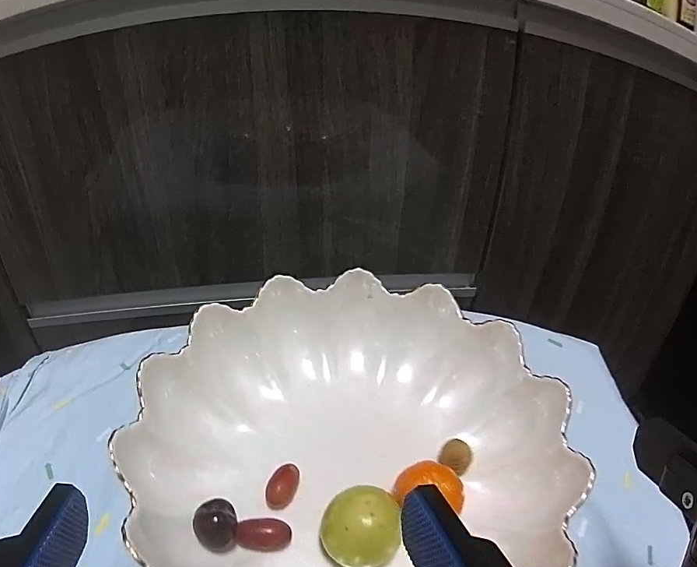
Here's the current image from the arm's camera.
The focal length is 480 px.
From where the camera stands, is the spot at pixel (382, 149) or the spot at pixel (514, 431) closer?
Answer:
spot at pixel (514, 431)
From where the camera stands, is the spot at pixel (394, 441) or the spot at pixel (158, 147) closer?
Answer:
spot at pixel (394, 441)
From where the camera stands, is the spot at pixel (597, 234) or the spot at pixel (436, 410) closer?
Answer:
spot at pixel (436, 410)
